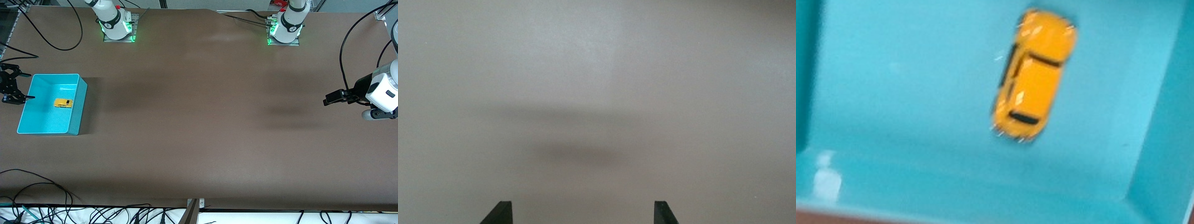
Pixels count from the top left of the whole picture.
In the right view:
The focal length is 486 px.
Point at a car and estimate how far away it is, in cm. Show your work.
Pixel: (1033, 74)
Edge pixels: (1010, 136), (1054, 13)
Size in the image = sqrt((1054 - 1010)**2 + (136 - 13)**2) = 131 px
Actual size ~ 10.6 cm
Depth = focal length * actual size / size in the image = 486 * 10.6 / 131 = 39.3 cm
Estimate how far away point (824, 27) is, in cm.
36.5
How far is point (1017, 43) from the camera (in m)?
0.399
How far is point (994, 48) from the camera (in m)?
0.404
